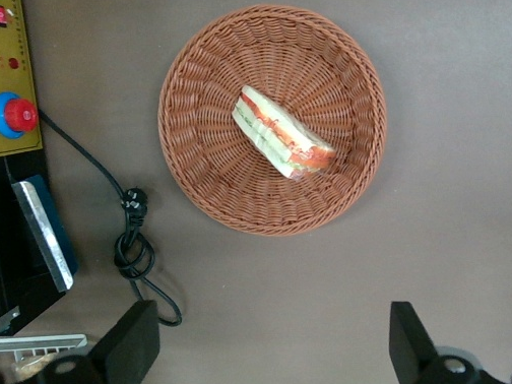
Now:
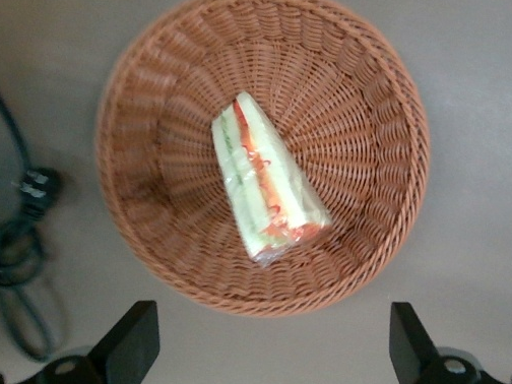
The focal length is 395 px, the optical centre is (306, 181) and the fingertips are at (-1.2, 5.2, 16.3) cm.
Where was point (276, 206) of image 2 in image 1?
[291, 142]
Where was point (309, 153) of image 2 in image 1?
[302, 110]
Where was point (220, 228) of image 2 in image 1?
[263, 184]
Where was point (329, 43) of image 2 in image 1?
[288, 32]
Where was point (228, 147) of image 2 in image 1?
[248, 123]
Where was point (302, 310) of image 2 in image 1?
[336, 214]
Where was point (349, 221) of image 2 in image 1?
[347, 147]
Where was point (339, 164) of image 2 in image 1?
[325, 109]
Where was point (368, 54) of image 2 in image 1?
[314, 29]
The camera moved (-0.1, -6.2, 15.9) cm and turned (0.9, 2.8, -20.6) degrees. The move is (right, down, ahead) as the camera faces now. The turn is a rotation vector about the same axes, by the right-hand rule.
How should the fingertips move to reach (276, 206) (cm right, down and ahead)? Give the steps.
Same point in image 1: (291, 142)
Lens distortion: small
Without the rotation = (291, 142) rotated by (-0.9, -2.8, 20.6) degrees = (286, 142)
Parallax in y = 142 − 206 = -64 px
Pixels from centre = 142 − 181 = -39 px
Depth = (focal length × move down − pixels from centre × move ahead) ÷ parallax = (395 × (-6.2) − (-39) × 15.9) ÷ (-64) = (-2449 − (-620.1)) ÷ (-64) = -1828.9 ÷ (-64) = 28.6 cm
Right of the camera = (x − centre x) × depth ÷ focal length = (276 − 306) × 28.6 ÷ 395 = -2.2 cm
Down from the camera = (y − centre y) × depth ÷ focal length = (206 − 181) × 28.6 ÷ 395 = 1.8 cm
Offset = (right, down, depth) − fingertips = (-2.2, 1.8, 28.6) − (-1.2, 5.2, 16.3) = (-1.0, -3.4, 12.3) cm
Between the fingers? no
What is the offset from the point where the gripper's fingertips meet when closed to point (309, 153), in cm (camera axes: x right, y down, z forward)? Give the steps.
Same point in image 1: (302, 110)
Lens distortion: small
Without the rotation = (302, 110) rotated by (-0.9, -2.8, 20.6) degrees = (307, 116)
Parallax in y = 116 − 153 = -37 px
Pixels from centre = 116 − 181 = -65 px
Depth = (focal length × move down − pixels from centre × move ahead) ÷ parallax = (395 × (-6.2) − (-65) × 15.9) ÷ (-37) = (-2449 − (-1033.5)) ÷ (-37) = -1415.5 ÷ (-37) = 38.3 cm
Right of the camera = (x − centre x) × depth ÷ focal length = (309 − 306) × 38.3 ÷ 395 = 0.3 cm
Down from the camera = (y − centre y) × depth ÷ focal length = (153 − 181) × 38.3 ÷ 395 = -2.7 cm
Offset = (right, down, depth) − fingertips = (0.3, -2.7, 38.3) − (-1.2, 5.2, 16.3) = (1.5, -7.9, 22.0) cm
Between the fingers? no
